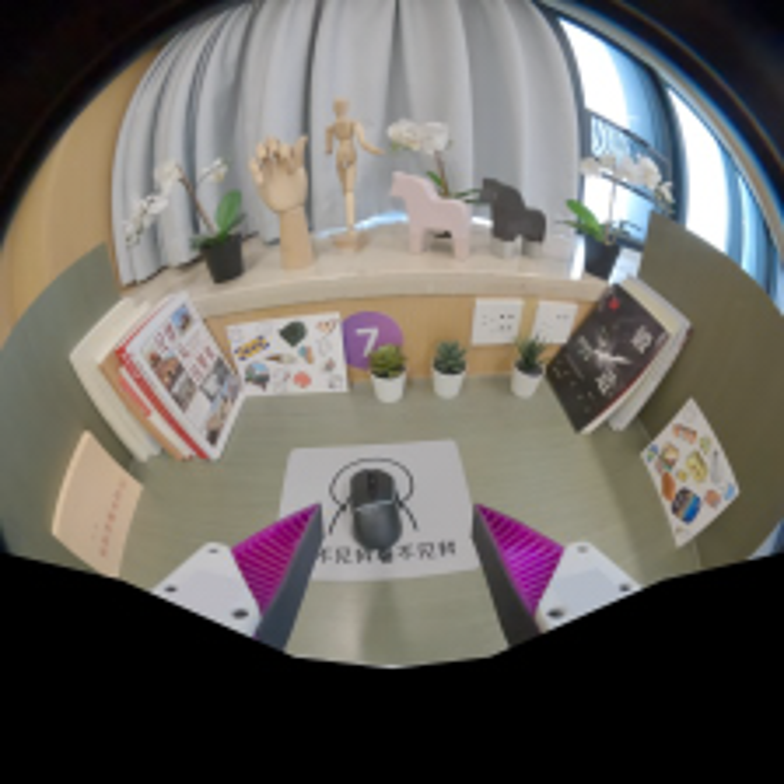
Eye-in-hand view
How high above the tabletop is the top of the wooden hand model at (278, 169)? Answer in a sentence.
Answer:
It reaches 0.424 m.
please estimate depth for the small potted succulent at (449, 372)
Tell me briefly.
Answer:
Close to 0.512 m.
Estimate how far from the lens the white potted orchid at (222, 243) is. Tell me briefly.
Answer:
Approximately 0.416 m.
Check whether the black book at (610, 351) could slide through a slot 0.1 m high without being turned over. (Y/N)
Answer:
N
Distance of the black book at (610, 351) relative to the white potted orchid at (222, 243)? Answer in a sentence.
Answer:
The distance is about 0.683 m.
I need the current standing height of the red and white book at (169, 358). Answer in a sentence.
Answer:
It stands 0.225 m high.
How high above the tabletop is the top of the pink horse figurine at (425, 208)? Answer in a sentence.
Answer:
It reaches 0.340 m.
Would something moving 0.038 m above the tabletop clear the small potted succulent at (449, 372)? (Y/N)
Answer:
N
